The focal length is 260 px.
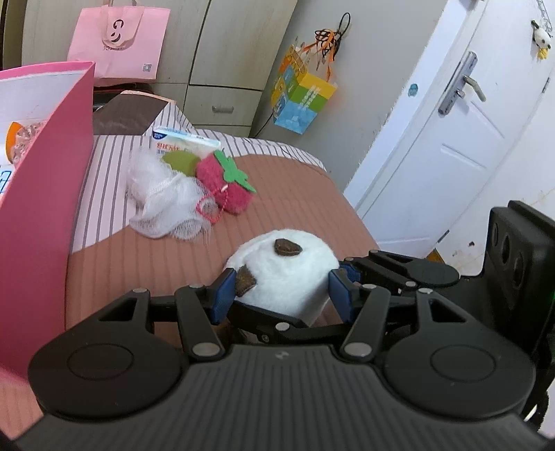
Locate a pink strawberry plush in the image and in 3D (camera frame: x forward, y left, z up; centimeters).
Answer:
[227,187], at (24.1, 4.9, 2.5)

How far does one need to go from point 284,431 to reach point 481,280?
0.178 metres

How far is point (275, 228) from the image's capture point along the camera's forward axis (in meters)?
0.278

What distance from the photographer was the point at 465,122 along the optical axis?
2.172 feet

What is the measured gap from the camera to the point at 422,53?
45.3cm

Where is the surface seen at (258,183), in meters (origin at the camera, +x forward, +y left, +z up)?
(0.323, 0.027, 0.038)

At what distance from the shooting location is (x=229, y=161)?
250mm

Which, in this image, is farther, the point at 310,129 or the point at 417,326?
the point at 310,129

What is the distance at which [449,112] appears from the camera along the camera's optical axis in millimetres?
598

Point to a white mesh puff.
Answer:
(162, 203)

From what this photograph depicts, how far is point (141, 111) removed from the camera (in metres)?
0.400

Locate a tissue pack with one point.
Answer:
[183, 140]

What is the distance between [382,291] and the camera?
98mm

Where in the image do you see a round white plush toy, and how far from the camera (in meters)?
(283, 269), 0.146 meters

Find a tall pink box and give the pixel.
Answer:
(41, 194)

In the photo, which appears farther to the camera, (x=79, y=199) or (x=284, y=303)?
(x=79, y=199)

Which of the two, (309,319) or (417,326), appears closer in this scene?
(417,326)

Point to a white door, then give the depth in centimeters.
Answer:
(447, 138), 69.0 centimeters

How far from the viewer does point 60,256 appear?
14.0 centimetres

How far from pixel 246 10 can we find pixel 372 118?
2.168ft

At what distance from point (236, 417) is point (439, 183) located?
1.052m

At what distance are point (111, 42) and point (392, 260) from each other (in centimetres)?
89.3

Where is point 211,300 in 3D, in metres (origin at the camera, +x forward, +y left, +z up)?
(0.105, 0.030, -0.037)
